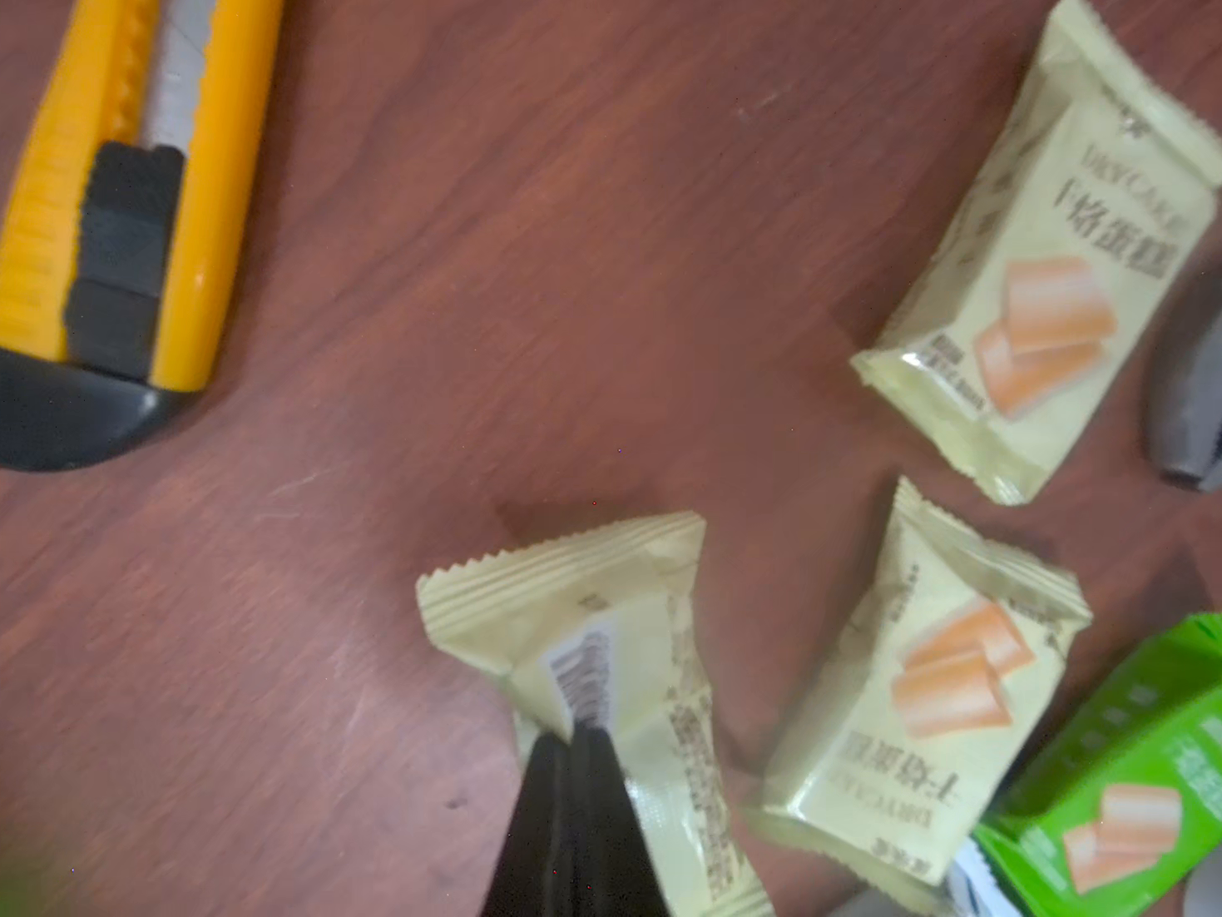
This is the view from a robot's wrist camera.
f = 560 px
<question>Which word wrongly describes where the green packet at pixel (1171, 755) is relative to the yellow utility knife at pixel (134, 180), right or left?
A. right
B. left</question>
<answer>B</answer>
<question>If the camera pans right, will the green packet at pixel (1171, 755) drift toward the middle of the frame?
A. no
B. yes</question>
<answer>B</answer>
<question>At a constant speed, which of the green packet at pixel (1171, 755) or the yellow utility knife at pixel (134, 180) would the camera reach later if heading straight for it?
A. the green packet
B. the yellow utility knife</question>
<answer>A</answer>
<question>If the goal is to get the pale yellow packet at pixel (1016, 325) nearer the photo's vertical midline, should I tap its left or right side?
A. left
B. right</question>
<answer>B</answer>
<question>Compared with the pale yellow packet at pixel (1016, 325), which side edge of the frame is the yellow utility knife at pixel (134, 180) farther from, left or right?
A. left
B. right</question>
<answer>B</answer>
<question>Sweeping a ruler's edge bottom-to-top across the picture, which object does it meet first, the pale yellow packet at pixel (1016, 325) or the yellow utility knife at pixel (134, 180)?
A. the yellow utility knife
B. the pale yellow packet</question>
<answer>B</answer>
